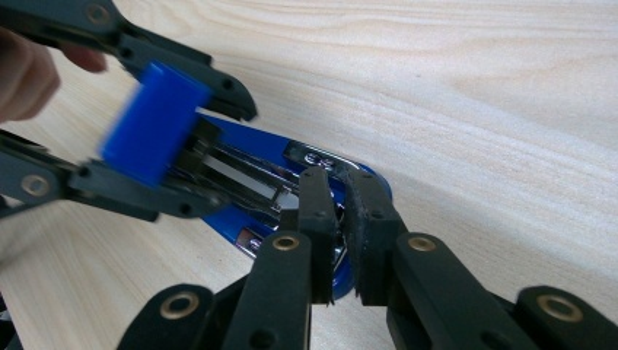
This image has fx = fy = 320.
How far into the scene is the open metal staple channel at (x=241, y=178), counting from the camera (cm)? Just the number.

14.2

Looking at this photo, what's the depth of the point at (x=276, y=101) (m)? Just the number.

0.180

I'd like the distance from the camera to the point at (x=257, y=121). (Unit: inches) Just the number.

7.1

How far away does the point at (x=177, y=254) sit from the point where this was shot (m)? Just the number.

0.171

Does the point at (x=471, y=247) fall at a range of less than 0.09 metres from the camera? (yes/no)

No

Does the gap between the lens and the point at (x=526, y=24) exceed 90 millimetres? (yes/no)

Yes

